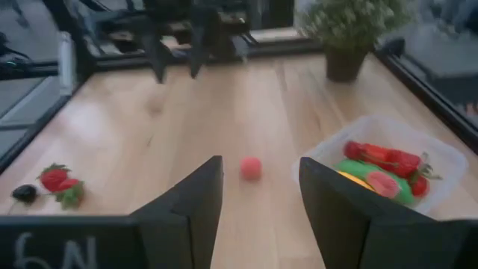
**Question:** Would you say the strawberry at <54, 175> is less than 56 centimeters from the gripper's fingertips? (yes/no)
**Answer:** yes

